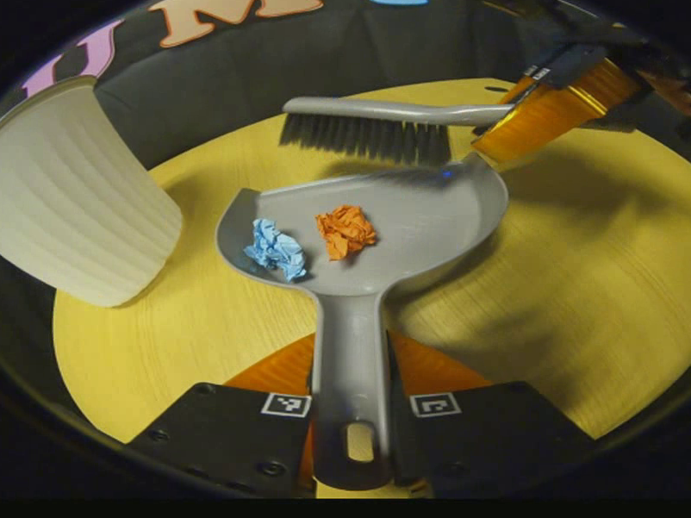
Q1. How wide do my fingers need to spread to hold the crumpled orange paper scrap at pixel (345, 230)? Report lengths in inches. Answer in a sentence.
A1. The crumpled orange paper scrap at pixel (345, 230) is roughly 1.5 inches across.

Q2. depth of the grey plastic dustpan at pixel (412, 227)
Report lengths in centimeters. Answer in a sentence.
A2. From where the picture was taken, the grey plastic dustpan at pixel (412, 227) is about 20.9 centimeters away.

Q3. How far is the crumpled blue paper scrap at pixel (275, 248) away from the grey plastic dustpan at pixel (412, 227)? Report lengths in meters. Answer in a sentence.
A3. Going straight from the crumpled blue paper scrap at pixel (275, 248) to the grey plastic dustpan at pixel (412, 227) covers 0.106 meters.

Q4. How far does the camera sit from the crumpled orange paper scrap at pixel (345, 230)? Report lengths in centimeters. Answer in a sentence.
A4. The range from the camera to the crumpled orange paper scrap at pixel (345, 230) is 20.0 centimeters.

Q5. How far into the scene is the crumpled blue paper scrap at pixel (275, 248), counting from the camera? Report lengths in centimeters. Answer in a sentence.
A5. The crumpled blue paper scrap at pixel (275, 248) has a depth from the camera of 20.0 centimeters.

